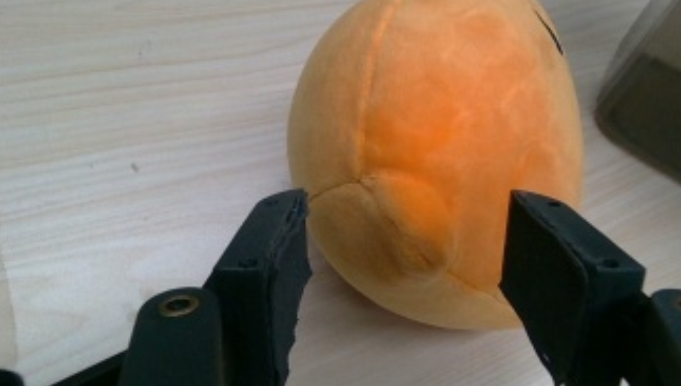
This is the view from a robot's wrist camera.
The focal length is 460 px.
1. At what distance from the camera does the surface at (458, 300) appear in cm? Tell me briefly.
The surface at (458, 300) is at a depth of 13.9 centimetres.
2. At what distance from the camera does the surface at (104, 87) appear in cm? Tell me briefly.
The surface at (104, 87) is at a depth of 24.7 centimetres.
3. At what distance from the camera does the surface at (317, 258) appear in cm? Tell me briefly.
The surface at (317, 258) is at a depth of 21.3 centimetres.
4. At what distance from the camera does the surface at (140, 32) appear in cm? Tell me briefly.
The surface at (140, 32) is at a depth of 27.4 centimetres.
